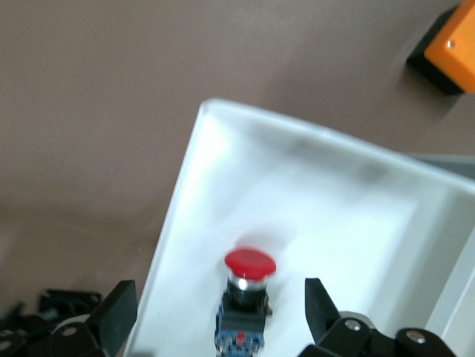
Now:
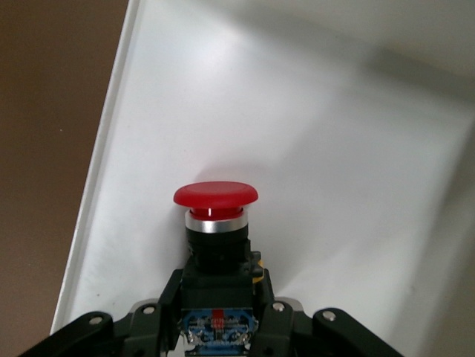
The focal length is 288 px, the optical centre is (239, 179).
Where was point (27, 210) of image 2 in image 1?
[81, 231]
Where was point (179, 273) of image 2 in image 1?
on the gripper
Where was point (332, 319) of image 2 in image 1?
on the gripper
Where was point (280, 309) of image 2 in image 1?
on the gripper
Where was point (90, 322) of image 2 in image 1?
on the gripper
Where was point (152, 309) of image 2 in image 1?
on the gripper
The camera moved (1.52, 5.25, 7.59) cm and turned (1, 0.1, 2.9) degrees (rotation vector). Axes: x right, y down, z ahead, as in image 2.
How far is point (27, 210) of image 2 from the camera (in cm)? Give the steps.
In image 1: (81, 231)
Lens distortion: small
With the camera's turn undone = (81, 231) rotated by (-1, -0.1, -2.9) degrees = (83, 244)
Parallax in x = 83 - 27 = 56 px
Pixels from centre = 83 - 239 = -156 px
Depth = (focal length · move right - pixels from centre · move ahead) / parallax = (288 · 1.52 - (-156) · 7.59) / 56 = (437.76 - (-1184.04)) / 56 = 1621.8 / 56 = 29.0 cm
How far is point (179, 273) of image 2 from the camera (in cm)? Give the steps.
In image 1: it moves with the camera, so can't triangulate
Depth ≈ 15.4 cm
